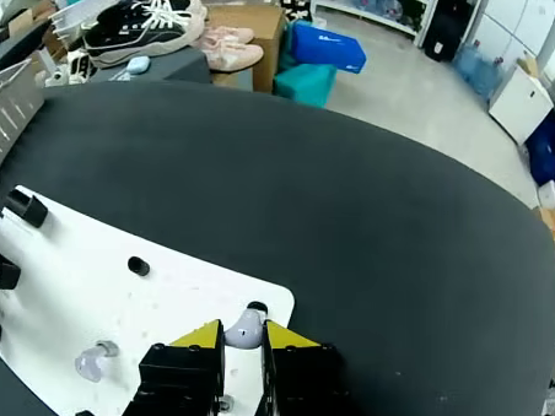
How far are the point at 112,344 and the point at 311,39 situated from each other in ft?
3.91

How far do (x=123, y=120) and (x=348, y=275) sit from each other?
0.832 feet

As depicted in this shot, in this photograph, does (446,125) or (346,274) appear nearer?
(346,274)

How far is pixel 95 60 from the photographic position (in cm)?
44.4

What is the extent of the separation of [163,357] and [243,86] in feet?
2.74

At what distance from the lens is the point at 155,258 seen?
0.507 feet

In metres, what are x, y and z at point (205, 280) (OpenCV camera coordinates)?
(-0.044, 0.045, 0.152)

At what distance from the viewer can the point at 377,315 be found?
6.16 inches

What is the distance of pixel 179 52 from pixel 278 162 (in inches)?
19.63

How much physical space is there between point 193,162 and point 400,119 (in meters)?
1.57

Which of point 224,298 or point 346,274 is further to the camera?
point 346,274

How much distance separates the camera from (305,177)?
7.97 inches

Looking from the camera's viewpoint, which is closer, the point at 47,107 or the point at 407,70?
the point at 47,107

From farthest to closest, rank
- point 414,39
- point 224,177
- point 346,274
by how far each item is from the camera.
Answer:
point 414,39 > point 224,177 > point 346,274

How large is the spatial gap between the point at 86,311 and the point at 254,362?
0.393 feet

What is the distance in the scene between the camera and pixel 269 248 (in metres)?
0.17

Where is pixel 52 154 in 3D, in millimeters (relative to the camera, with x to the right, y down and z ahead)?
(-244, -66, 201)

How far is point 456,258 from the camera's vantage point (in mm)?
182

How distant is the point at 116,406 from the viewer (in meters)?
0.10

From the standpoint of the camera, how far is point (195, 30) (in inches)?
19.05

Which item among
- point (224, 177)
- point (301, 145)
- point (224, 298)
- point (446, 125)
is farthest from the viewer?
point (446, 125)

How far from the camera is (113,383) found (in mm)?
112

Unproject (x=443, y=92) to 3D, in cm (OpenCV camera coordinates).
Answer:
(142.0, -97.2, 169.0)
